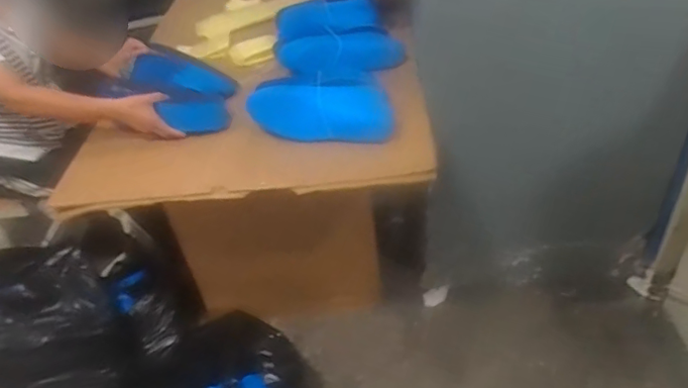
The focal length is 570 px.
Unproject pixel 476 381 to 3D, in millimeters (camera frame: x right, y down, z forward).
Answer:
(341, 481, 1456)

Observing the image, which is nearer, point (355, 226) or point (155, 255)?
point (155, 255)

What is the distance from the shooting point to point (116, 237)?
175.6 centimetres

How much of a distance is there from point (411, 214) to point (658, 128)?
0.78m

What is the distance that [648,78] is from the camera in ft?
4.22

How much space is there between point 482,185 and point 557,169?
0.20m

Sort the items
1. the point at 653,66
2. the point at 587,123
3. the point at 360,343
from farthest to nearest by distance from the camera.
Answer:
1. the point at 360,343
2. the point at 587,123
3. the point at 653,66

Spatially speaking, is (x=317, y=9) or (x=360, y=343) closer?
(x=317, y=9)

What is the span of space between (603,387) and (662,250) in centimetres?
39.5

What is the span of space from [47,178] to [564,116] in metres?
1.31

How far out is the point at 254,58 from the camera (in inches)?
59.49

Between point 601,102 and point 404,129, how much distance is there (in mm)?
532

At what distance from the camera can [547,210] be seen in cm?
152.0

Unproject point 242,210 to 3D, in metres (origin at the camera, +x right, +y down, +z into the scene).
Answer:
(-0.283, 0.046, 1.578)

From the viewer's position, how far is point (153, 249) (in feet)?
4.64

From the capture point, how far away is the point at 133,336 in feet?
4.62

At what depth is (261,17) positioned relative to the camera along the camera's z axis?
66.43 inches

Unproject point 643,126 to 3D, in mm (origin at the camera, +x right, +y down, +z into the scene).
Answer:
(708, -159, 1339)

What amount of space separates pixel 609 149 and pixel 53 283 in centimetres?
137.3

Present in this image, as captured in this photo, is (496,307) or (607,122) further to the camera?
(496,307)

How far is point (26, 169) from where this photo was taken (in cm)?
139.6

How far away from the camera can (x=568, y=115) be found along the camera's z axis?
4.658 ft

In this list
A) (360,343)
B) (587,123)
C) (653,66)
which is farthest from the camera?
(360,343)
